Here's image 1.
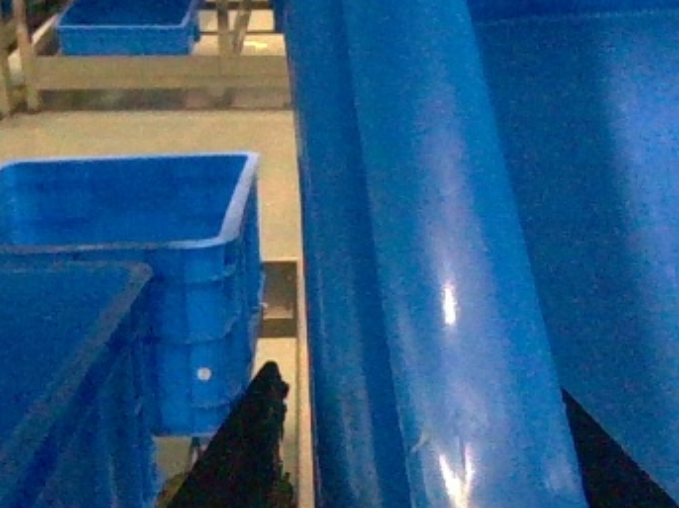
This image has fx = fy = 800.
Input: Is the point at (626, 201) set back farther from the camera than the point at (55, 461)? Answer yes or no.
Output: No
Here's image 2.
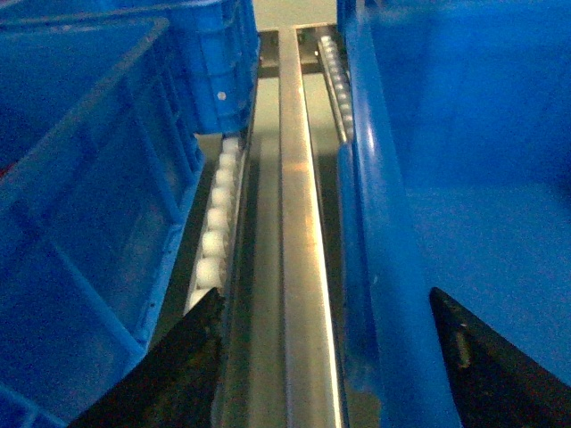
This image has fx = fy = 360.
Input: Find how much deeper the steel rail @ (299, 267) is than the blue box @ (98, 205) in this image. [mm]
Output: 76
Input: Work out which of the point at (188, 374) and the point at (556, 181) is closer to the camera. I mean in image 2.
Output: point at (188, 374)
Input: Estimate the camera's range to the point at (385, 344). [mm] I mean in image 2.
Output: 90
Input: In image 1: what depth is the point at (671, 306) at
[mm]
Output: 248
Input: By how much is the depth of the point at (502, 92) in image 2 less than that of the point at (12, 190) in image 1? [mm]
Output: 690
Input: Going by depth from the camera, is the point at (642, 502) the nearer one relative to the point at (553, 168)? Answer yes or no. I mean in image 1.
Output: Yes
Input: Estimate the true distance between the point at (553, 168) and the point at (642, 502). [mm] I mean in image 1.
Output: 197
